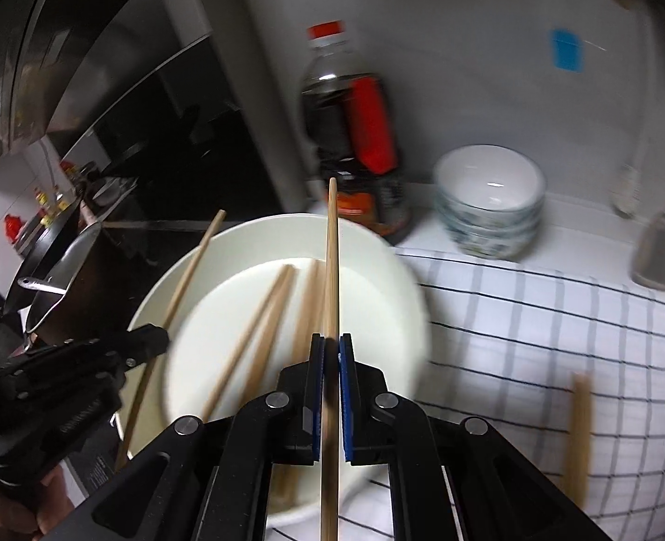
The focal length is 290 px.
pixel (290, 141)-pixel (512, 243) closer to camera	Pixel (512, 243)
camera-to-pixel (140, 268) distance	0.382 m
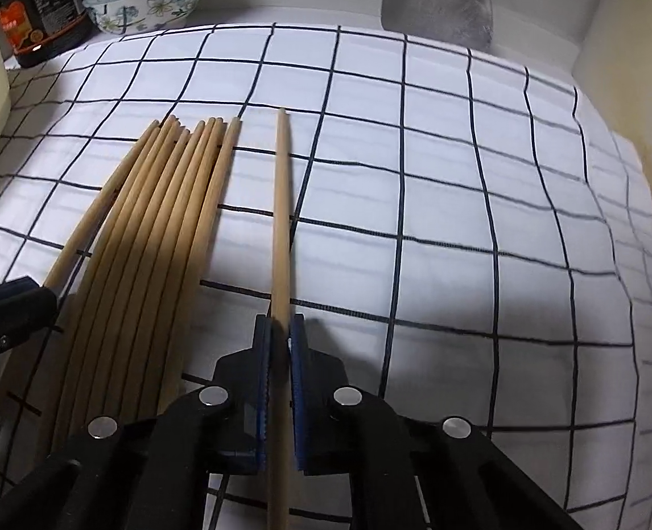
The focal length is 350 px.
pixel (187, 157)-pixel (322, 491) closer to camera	Pixel (322, 491)
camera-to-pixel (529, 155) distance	0.191 m
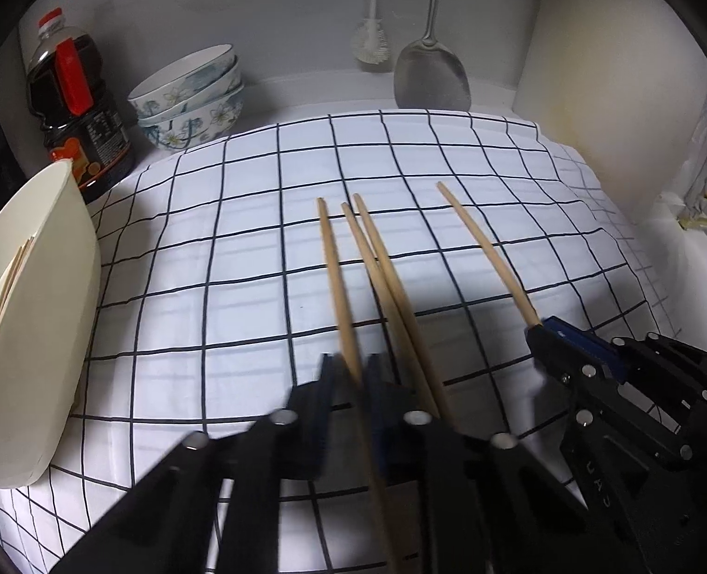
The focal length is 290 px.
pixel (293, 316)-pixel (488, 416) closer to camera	Pixel (488, 416)
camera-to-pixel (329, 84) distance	0.291 m
